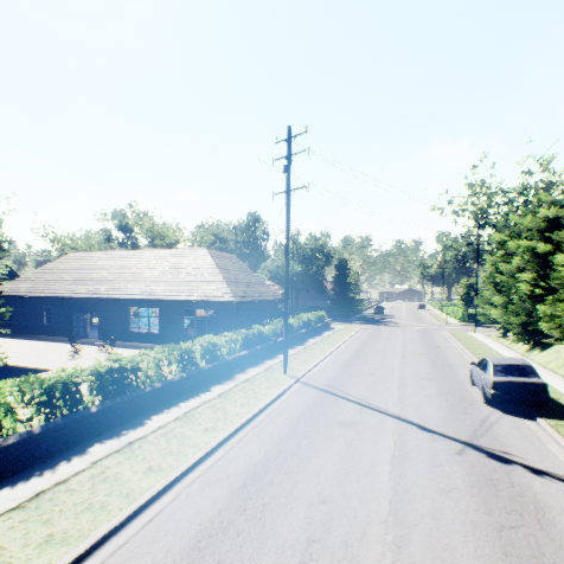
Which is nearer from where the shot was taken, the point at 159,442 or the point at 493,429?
the point at 159,442

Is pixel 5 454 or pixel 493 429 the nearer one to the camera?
pixel 5 454

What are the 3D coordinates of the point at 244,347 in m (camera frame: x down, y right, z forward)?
(3.93, -2.23, 21.77)

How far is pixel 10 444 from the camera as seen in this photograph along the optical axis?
775 centimetres

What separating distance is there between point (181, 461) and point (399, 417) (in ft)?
24.9

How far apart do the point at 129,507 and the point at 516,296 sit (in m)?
33.3

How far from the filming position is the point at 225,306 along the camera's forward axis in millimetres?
26379

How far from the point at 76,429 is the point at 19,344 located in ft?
72.0

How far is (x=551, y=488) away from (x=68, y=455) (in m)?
11.1

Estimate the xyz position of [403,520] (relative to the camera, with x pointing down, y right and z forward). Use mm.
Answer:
(4441, 2224, 6902)

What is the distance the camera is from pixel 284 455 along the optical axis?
948 centimetres

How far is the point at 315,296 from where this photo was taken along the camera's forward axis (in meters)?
70.2

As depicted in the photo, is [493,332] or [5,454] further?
[493,332]

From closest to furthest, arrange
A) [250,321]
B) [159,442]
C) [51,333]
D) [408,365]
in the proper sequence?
[159,442] < [408,365] < [250,321] < [51,333]

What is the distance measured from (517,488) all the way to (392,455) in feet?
8.71

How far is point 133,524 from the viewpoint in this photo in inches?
251

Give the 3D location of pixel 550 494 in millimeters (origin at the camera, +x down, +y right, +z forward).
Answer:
(4540, 5643, 8148)

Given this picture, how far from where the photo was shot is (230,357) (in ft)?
61.7

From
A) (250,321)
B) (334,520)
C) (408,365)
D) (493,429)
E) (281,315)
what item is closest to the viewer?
(334,520)

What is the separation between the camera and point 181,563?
5.48 metres

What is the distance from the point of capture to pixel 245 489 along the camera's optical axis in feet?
25.3

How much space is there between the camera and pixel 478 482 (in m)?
8.50

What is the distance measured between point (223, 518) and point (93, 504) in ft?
8.25
